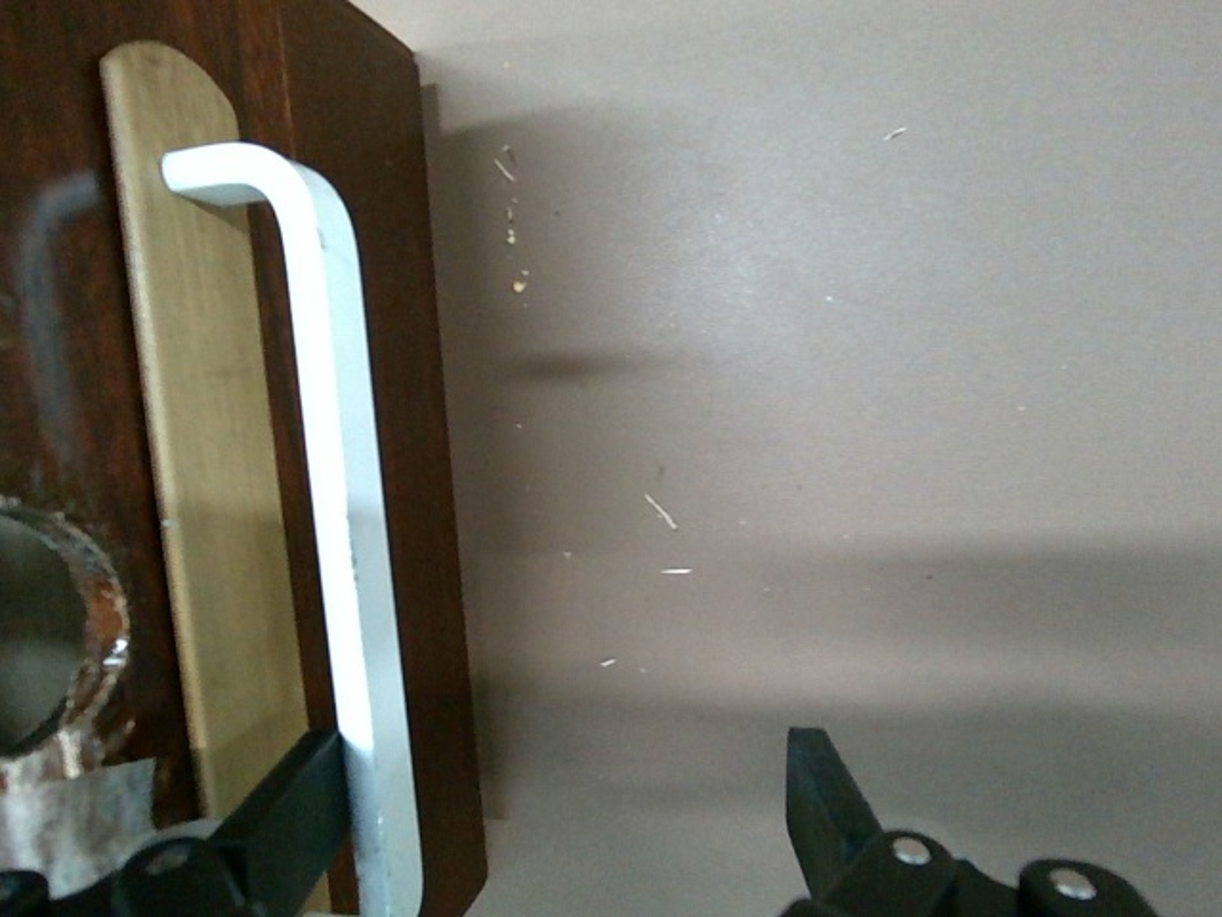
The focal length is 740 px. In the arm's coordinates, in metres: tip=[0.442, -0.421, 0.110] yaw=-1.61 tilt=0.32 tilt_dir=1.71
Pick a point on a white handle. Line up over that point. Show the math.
White handle: pixel (222, 172)
Where the gripper would land: (687, 588)
Error right in the image: about -0.065 m
Error up in the image: about 0.125 m
Image right, in the arm's axes = (cos(yaw), sin(yaw)) = (cos(-1.61), sin(-1.61)) = (-0.039, -0.999)
Image up, in the arm's axes = (-sin(yaw), cos(yaw)) = (0.999, -0.039)
Move = error right * image right + error up * image up = -0.065 * (-0.039, -0.999) + 0.125 * (0.999, -0.039) = (0.127, 0.060) m
Target = tip + move = (0.442, -0.421) + (0.127, 0.060) = (0.569, -0.361) m
Distance to move = sqrt(0.127^2 + 0.060^2) = 0.140 m
Lined up before the move (within 0.02 m)? 0.140 >= 0.02, so no
